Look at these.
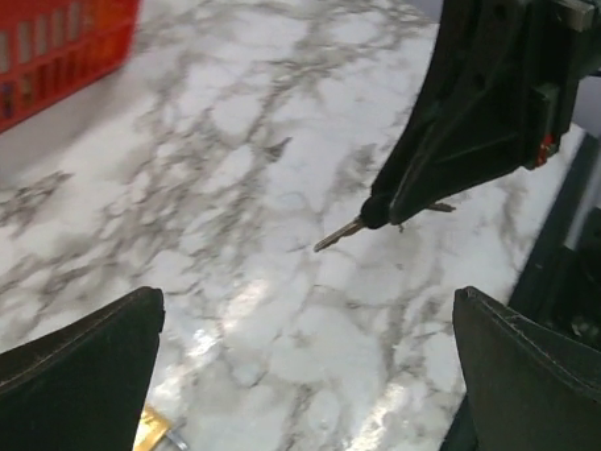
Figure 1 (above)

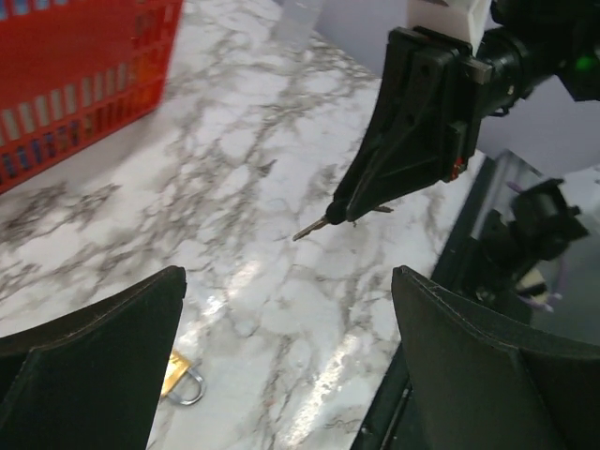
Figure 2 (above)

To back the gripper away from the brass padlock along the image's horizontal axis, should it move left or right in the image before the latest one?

Right.

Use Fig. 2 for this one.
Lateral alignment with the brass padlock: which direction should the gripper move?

Left.

